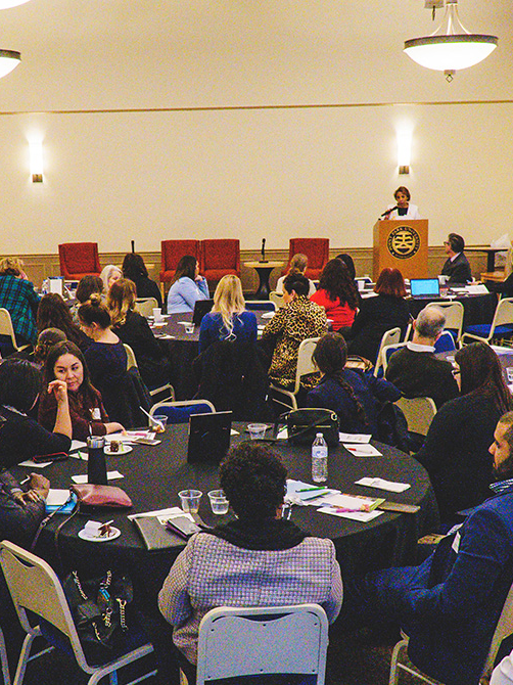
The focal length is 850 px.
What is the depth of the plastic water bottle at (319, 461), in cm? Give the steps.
Edge pixels: (319, 432), (319, 483)
True size ≈ 22.7 cm
Size in the image = 483 − 432 = 51 px
Depth = focal length × true size / size in the image = 850 × 22.7 / 51 = 378.3 cm
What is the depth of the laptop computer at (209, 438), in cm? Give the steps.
Edge pixels: (209, 413), (209, 464)
True size ≈ 23.8 cm
Size in the image = 464 − 413 = 51 px
Depth = focal length × true size / size in the image = 850 × 23.8 / 51 = 396.7 cm
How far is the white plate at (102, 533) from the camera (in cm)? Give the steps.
Edge pixels: (79, 531), (121, 534)
True size ≈ 15.7 cm
Size in the image = √((121 − 79)² + (534 − 531)²) = 42 px
Depth = focal length × true size / size in the image = 850 × 15.7 / 42 = 317.7 cm
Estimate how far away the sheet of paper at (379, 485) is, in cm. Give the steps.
Edge pixels: (359, 479), (407, 489)
True size ≈ 21.5 cm
Size in the image = √((407 − 359)² + (489 − 479)²) = 49 px
Depth = focal length × true size / size in the image = 850 × 21.5 / 49 = 373.0 cm
